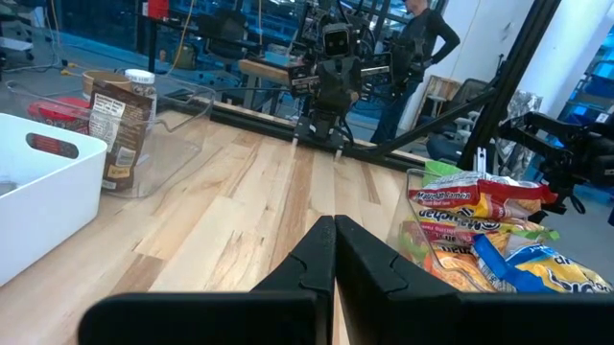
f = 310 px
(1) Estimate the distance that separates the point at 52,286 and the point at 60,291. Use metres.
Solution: 0.010
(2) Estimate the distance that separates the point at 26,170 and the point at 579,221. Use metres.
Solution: 4.116
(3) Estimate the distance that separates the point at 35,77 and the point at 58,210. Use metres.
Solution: 3.911
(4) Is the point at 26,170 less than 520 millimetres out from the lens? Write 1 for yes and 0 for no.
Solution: 1
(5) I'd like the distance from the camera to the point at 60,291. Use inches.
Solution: 9.9
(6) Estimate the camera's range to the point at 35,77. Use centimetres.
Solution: 308.2
